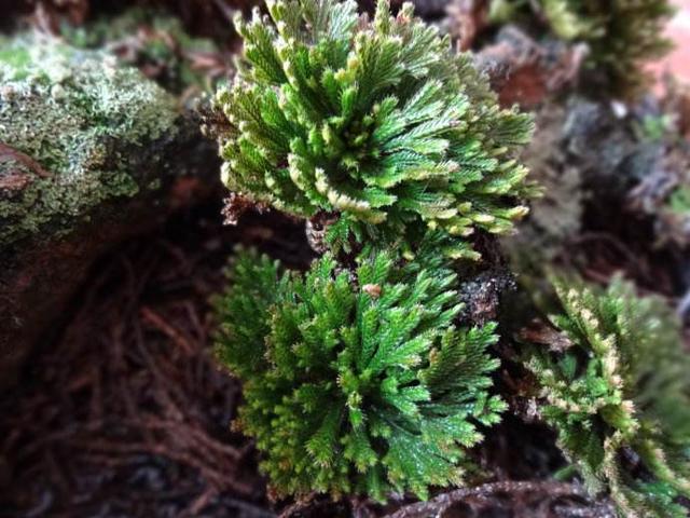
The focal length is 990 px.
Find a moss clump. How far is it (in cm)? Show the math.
Pixel: (358, 372)
Edge pixels: (216, 308), (490, 424)
Apparent size = sqrt((490 - 216)^2 + (424 - 308)^2) = 298 px
Real size ≈ 11.0 cm
Depth = focal length * real size / apparent size = 990 * 11.0 / 298 = 36.5 cm
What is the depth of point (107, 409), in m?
0.45
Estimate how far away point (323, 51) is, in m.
0.36
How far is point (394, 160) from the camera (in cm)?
36.2
